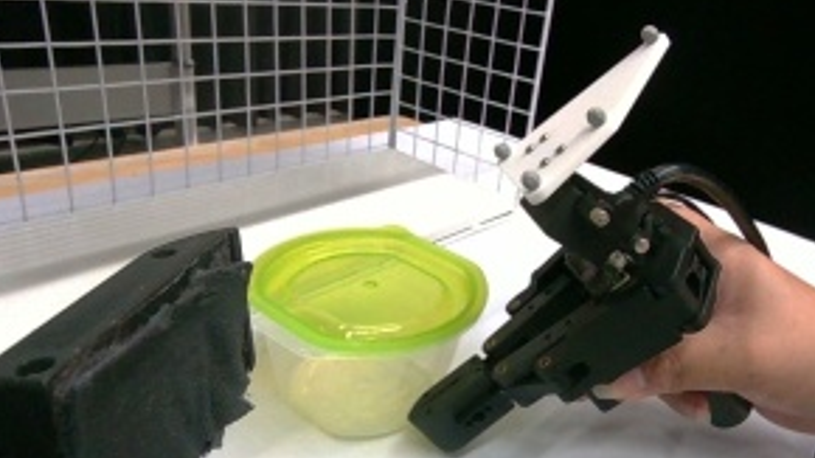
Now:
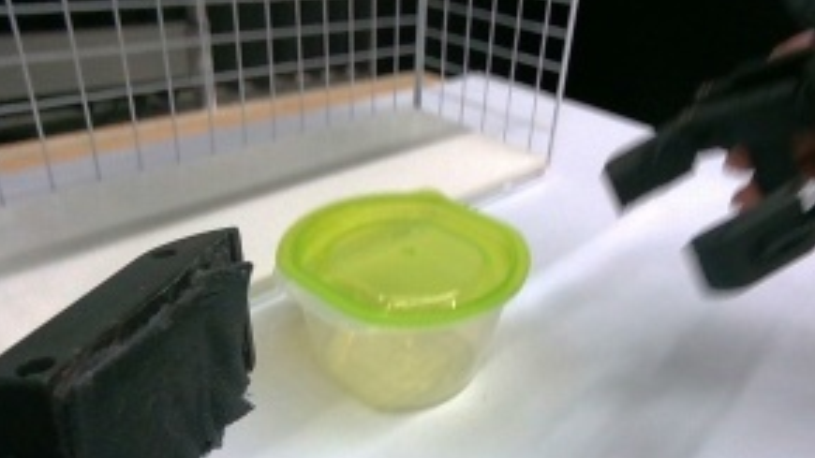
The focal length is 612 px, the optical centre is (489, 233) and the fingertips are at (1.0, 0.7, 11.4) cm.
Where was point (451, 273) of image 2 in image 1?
[410, 305]
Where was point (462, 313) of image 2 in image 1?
[420, 342]
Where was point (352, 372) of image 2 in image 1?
[312, 400]
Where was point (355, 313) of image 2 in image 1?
[318, 341]
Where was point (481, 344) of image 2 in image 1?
[438, 374]
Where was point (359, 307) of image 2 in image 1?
[322, 336]
